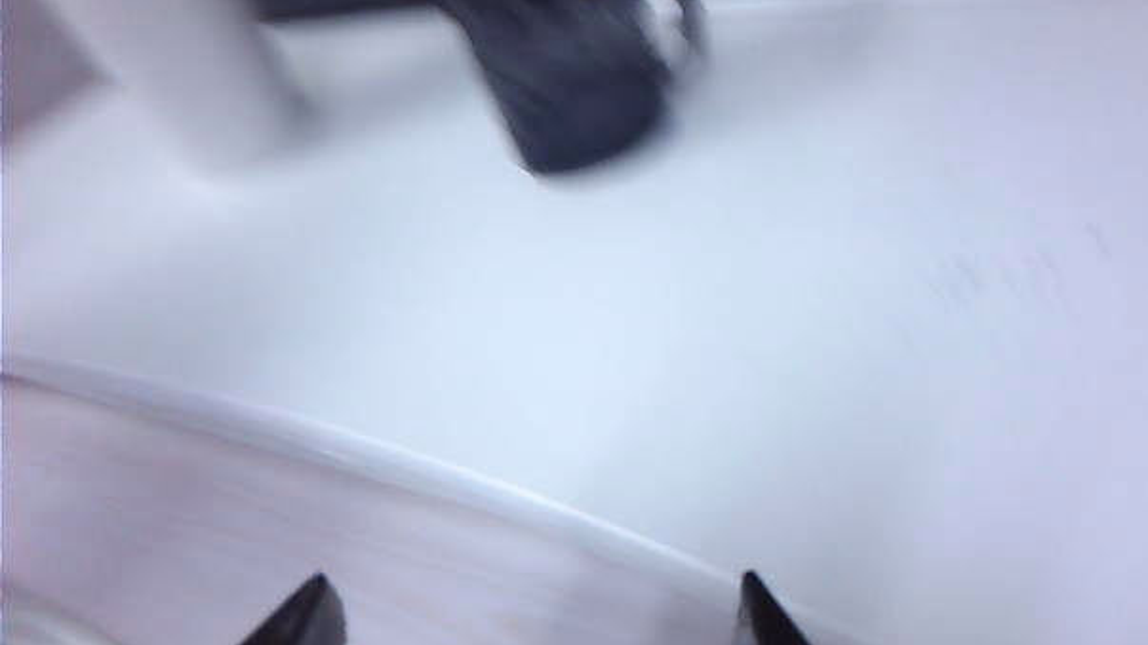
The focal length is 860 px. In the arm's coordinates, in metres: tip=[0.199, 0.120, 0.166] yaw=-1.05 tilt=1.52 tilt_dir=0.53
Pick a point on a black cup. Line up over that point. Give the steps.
Black cup: pixel (572, 65)
Where the gripper would land: below the image
Error right in the image ≈ -0.028 m
Error up in the image ≈ 0.263 m
Image right, in the arm's axes = (cos(yaw), sin(yaw)) = (cos(-1.05), sin(-1.05)) = (0.498, -0.867)
Image up, in the arm's axes = (-sin(yaw), cos(yaw)) = (0.867, 0.498)
Move = error right * image right + error up * image up = -0.028 * (0.498, -0.867) + 0.263 * (0.867, 0.498) = (0.214, 0.155) m
Target = tip + move = (0.199, 0.120) + (0.214, 0.155) = (0.413, 0.275) m
Distance to move = sqrt(0.214^2 + 0.155^2) = 0.264 m
Lined up to begin with (within 0.02 m)? 0.264 >= 0.02, so no
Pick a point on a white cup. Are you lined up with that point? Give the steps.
White cup: pixel (181, 35)
Where the gripper would land: below the image
Error right in the image ≈ -0.216 m
Error up in the image ≈ 0.338 m
Image right, in the arm's axes = (cos(yaw), sin(yaw)) = (cos(-1.05), sin(-1.05)) = (0.498, -0.867)
Image up, in the arm's axes = (-sin(yaw), cos(yaw)) = (0.867, 0.498)
Move = error right * image right + error up * image up = -0.216 * (0.498, -0.867) + 0.338 * (0.867, 0.498) = (0.185, 0.356) m
Target = tip + move = (0.199, 0.120) + (0.185, 0.356) = (0.384, 0.476) m
Distance to move = sqrt(0.185^2 + 0.356^2) = 0.401 m
Lined up (within 0.02 m)? 0.401 >= 0.02, so no
